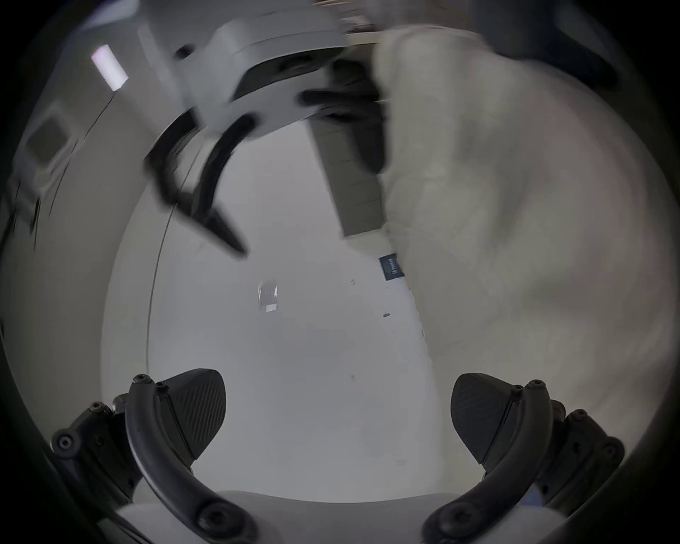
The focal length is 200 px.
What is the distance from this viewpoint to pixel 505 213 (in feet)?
0.914

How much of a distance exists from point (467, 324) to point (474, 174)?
39.4 cm

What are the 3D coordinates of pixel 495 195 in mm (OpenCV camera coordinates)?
(296, -148, 292)

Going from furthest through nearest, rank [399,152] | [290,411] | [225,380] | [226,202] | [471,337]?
[226,202]
[225,380]
[290,411]
[399,152]
[471,337]

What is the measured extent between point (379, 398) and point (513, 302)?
101.0 cm

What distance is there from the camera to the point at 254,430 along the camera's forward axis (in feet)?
3.342

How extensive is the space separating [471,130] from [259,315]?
4.862ft

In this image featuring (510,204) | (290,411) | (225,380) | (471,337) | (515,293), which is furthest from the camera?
(225,380)

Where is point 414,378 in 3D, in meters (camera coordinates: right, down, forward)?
(0.437, 0.624, 1.043)

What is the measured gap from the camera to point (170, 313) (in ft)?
4.926

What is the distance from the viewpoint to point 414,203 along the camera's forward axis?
70.5cm

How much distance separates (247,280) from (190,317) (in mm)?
678

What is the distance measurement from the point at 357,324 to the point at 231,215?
5.338 feet

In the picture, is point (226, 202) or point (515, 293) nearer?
point (515, 293)

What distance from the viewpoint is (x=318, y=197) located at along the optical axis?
1676 millimetres

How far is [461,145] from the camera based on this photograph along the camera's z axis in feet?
1.101

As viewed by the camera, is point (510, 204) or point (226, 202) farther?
point (226, 202)

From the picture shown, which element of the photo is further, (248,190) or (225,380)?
(248,190)

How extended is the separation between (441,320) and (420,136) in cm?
64.3

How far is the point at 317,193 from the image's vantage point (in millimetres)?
1698

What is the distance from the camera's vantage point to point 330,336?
4.011 ft

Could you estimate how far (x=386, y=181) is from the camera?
3.057 ft

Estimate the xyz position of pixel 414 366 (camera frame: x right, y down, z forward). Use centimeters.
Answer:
(44.0, 55.5, 107.1)
